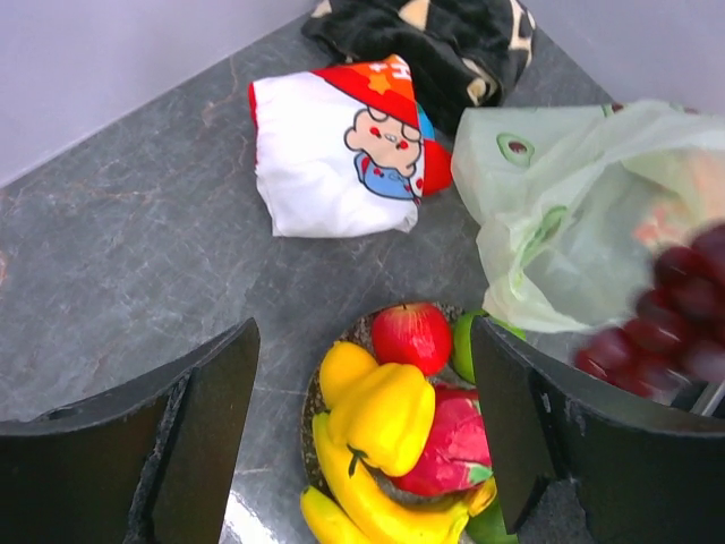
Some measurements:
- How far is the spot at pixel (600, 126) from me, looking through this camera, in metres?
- ~0.452 m
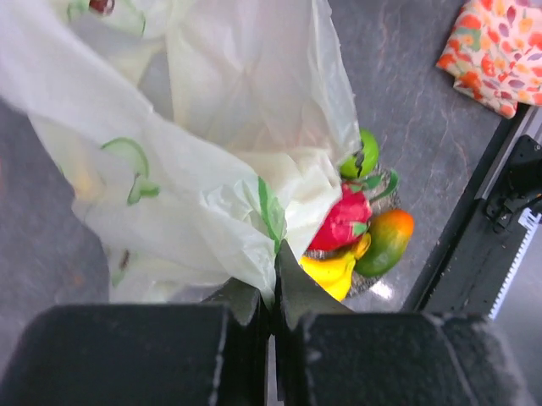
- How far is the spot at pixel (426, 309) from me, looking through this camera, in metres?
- ~0.559 m
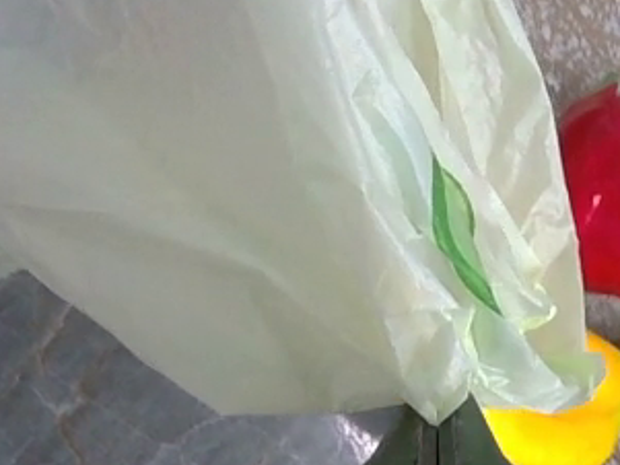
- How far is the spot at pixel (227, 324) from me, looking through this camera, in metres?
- ~0.149 m
